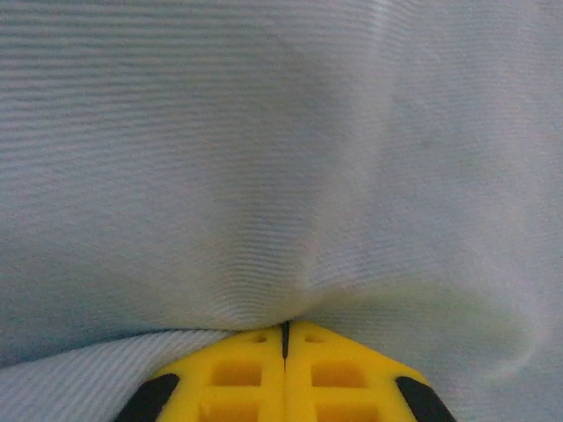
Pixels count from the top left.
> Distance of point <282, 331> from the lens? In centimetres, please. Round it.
around 8 centimetres
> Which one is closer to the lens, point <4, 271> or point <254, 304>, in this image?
point <4, 271>
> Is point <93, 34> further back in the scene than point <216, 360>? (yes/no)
no
